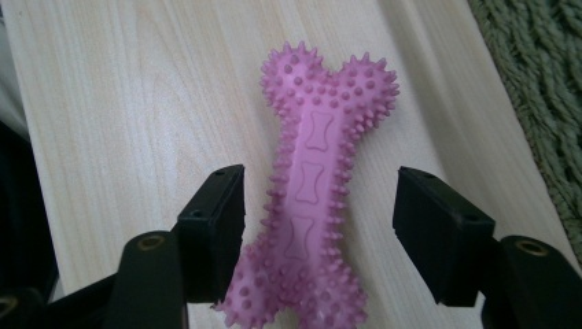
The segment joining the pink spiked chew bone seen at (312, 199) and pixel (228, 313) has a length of 2.0 in.
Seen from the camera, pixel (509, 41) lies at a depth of 5.4 in.
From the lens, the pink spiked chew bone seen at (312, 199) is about 4.4 in away.
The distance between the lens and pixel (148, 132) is 5.8 in.
